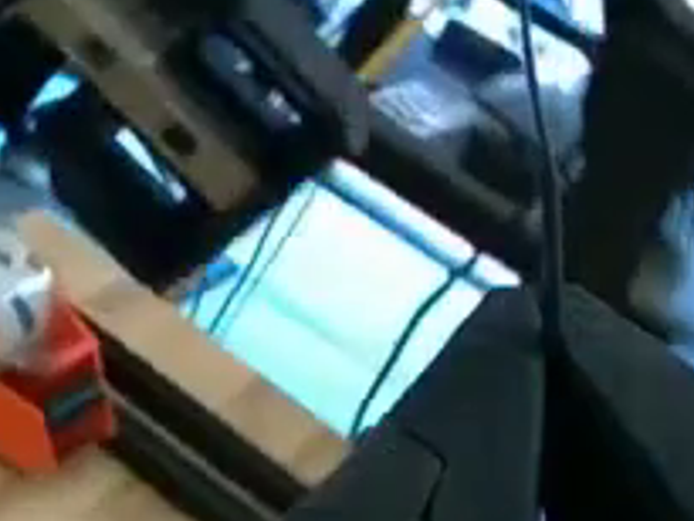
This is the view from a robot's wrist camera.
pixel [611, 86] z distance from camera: 47.4 cm.
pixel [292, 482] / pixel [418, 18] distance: 51.9 cm.
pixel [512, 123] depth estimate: 125.1 cm.
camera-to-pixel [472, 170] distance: 109.1 cm.
